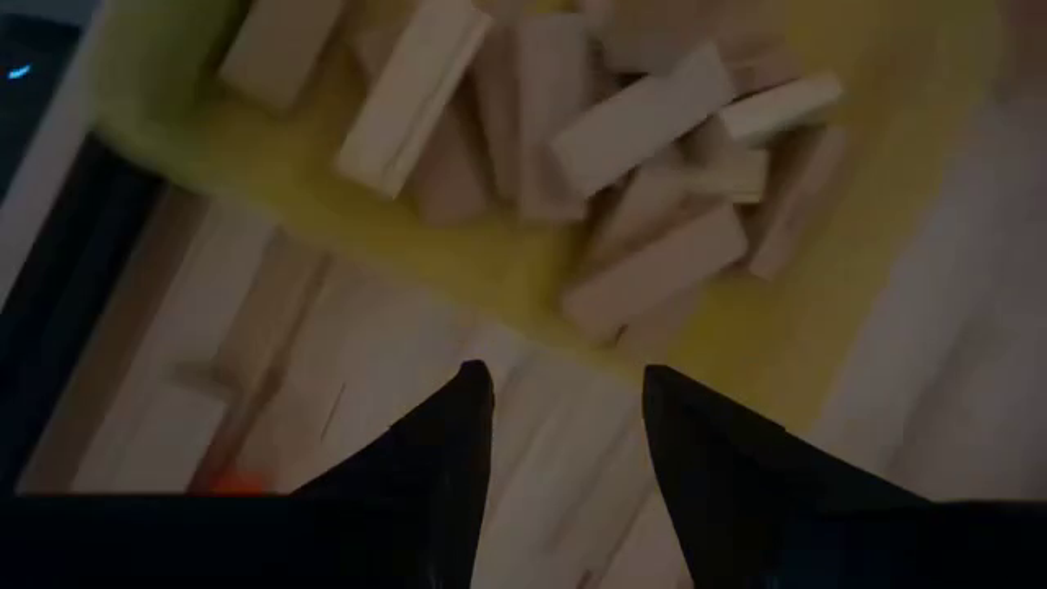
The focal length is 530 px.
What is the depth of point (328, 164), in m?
0.21
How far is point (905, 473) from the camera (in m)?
0.31
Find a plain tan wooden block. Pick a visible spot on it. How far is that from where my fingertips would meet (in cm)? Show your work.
Where the fingertips would meet: at (576, 391), depth ≈ 11.0 cm
Plain tan wooden block: at (812, 152), depth ≈ 23.1 cm
Forward = object depth − fingertip depth = 23.1 − 11.0 = 12.1 cm
Right of the fingertips ≈ 11.5 cm
Down from the fingertips ≈ -8.3 cm
Straight-line distance = √(forward² + right² + down²) = √(12.1² + 11.5² + (-8.3)²) = 18.6 cm
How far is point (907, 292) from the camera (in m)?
0.29
